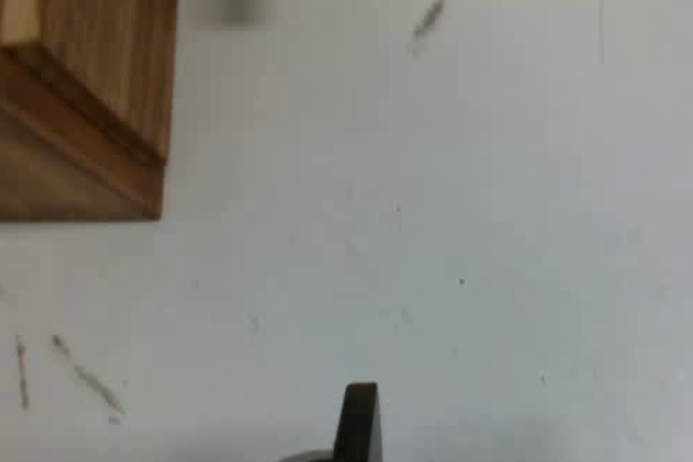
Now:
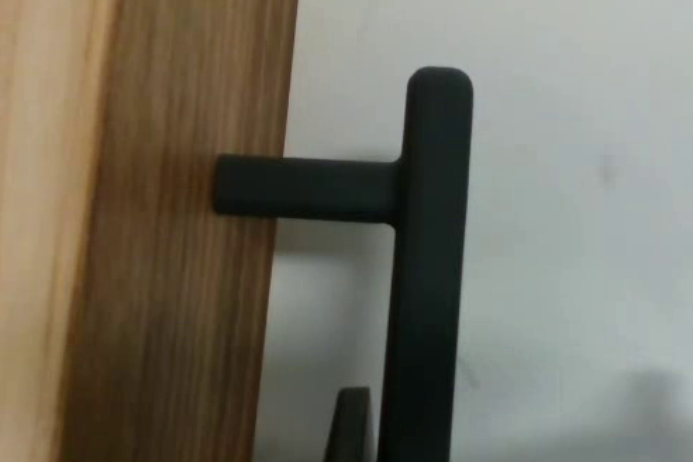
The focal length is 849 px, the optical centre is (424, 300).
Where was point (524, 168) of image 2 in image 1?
out of view
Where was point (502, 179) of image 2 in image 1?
out of view
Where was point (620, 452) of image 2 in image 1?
out of view
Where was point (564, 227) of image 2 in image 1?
out of view
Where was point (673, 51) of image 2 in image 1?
out of view
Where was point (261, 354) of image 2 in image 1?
out of view
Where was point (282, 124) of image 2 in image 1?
out of view
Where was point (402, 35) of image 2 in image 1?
out of view
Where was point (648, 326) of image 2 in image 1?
out of view
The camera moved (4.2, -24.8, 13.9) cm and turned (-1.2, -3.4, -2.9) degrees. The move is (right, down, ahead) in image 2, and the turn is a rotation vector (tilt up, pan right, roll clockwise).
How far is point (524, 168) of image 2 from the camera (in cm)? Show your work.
Same point in image 1: out of view, so can't triangulate
Estimated depth ≈ 24.0 cm
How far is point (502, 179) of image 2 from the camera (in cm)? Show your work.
Same point in image 1: out of view, so can't triangulate
Estimated depth ≈ 24.0 cm
